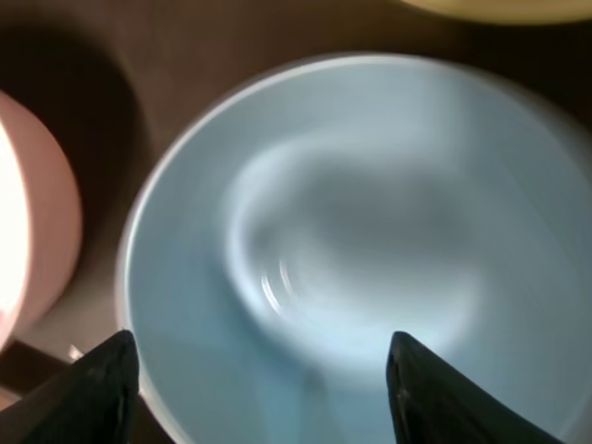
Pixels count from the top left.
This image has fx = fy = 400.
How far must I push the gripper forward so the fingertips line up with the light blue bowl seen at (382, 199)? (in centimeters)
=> 6.0 centimeters.
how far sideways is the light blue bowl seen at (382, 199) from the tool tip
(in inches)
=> 1.7 inches to the right.
